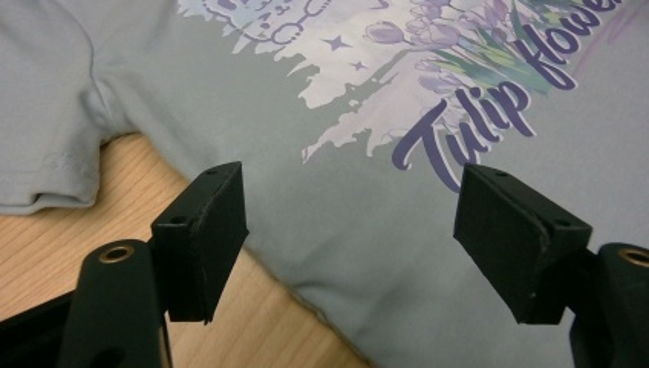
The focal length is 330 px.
Given pixel column 288, row 43 and pixel column 208, row 132, the farther one from the lens is pixel column 288, row 43.
Comparing how far pixel column 593, row 313 and pixel column 195, row 167 are from the camera, the farther is pixel column 195, row 167.
Pixel column 518, row 68 and pixel column 288, row 43 are 5.0 inches apart.
Between pixel column 328, row 198 and pixel column 512, row 88, the object deeper in the scene is pixel column 512, row 88.
